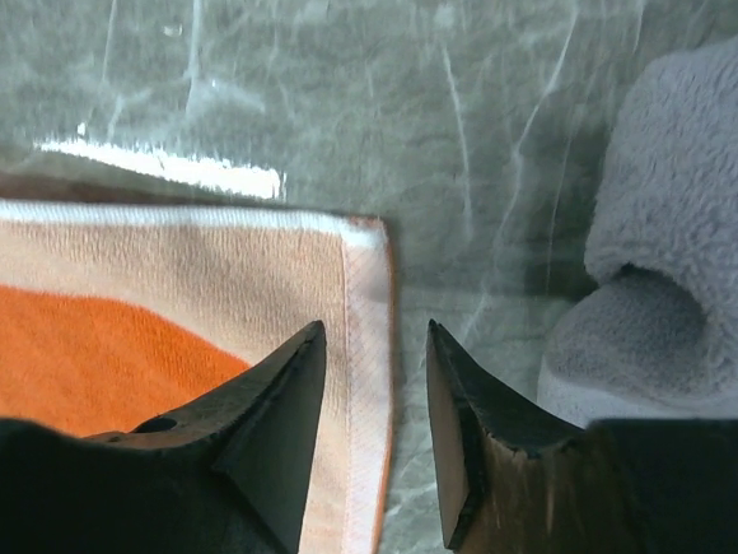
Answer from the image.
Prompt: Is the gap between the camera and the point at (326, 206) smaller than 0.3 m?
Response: Yes

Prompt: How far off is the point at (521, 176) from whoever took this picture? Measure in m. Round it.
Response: 0.14 m

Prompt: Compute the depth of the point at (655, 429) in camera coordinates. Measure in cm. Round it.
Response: 3 cm

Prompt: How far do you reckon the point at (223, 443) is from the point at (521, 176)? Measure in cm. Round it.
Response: 11 cm

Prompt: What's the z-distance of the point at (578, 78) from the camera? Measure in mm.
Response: 127 mm

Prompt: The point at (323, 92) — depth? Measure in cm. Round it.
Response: 14 cm

